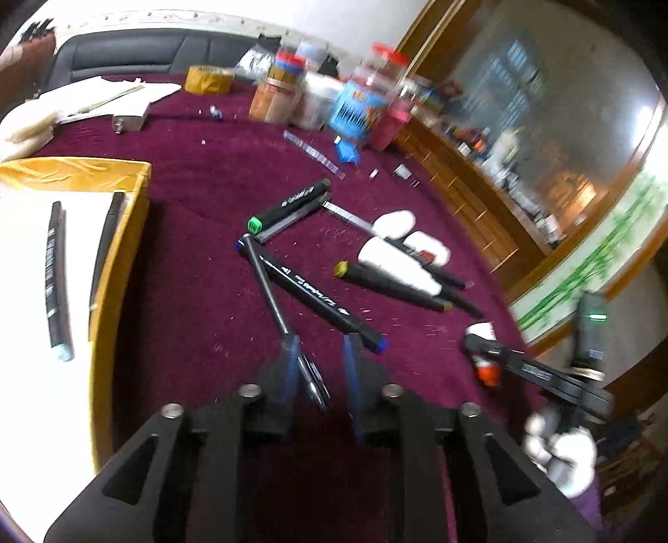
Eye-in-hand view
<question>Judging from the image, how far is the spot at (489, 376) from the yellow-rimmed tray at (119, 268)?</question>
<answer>~34.3 cm</answer>
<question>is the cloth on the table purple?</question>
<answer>Yes, the table is covered with a dark purple cloth.</answer>
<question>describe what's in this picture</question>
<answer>A gripper reaches over a purple cloth scattered with pens and markers, with a yellow-edged tray on the left, jars at the back and another robot gripper on the right.</answer>
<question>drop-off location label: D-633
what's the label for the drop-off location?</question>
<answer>D-633</answer>
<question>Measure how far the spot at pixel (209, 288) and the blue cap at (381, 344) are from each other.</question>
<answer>~14.0 cm</answer>
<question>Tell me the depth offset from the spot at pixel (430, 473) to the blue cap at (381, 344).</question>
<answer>~15.6 cm</answer>
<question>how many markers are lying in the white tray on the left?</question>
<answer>There are two markers in the tray.</answer>
